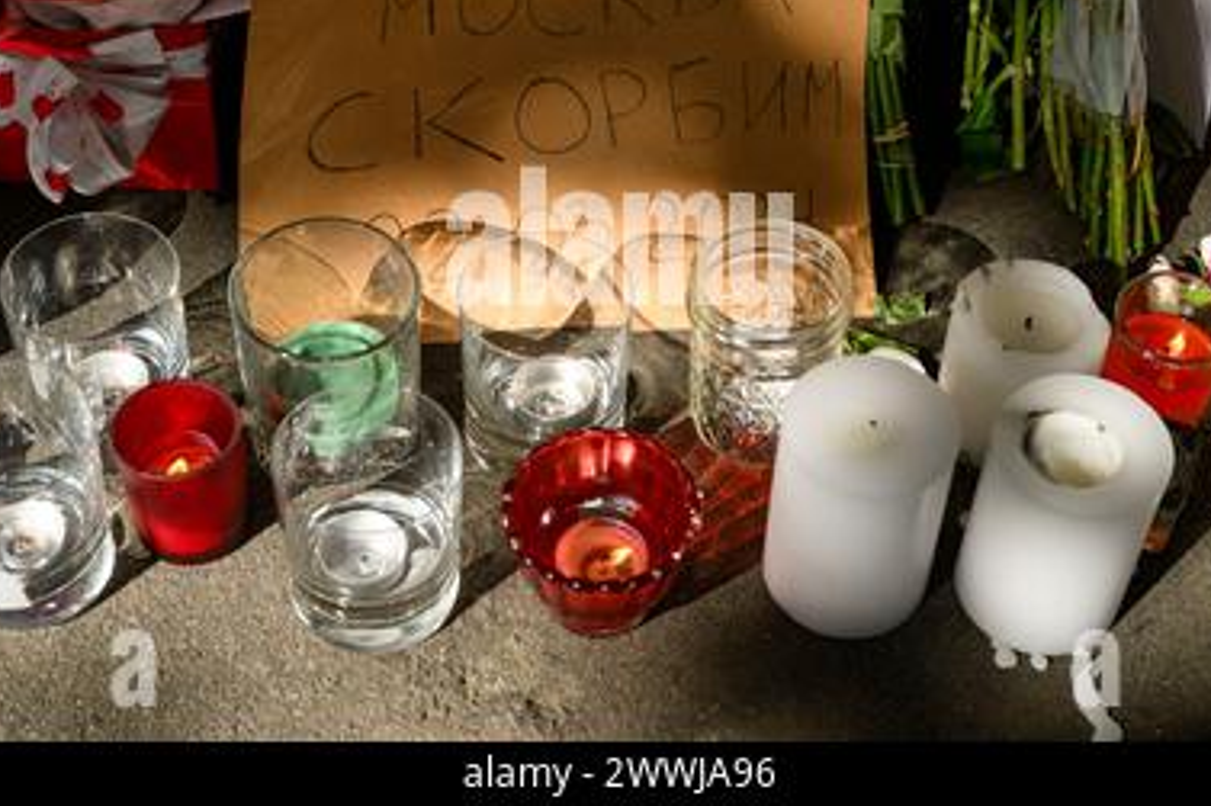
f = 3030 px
how far is it the glass jar candle at 762,329 to the drinking glass with tealight at 94,313
A rough figure will do.
about 1ft

How far is the drinking glass with tealight at 94,313 from me, looking through this camera? A rough figure will do.
about 4ft

What is the distance between the camera and the glass tumbler at 371,525? A rough figure will do.
about 4ft

What distance is the spot at 181,27 from the camera at? A rough figure will do.
about 4ft

Let me know whether the glass jar candle at 762,329 is farther from the camera than 2ft.
yep

Say whether the white pillar candle at 859,496 is located less than 2ft from the camera that shot this.
nope

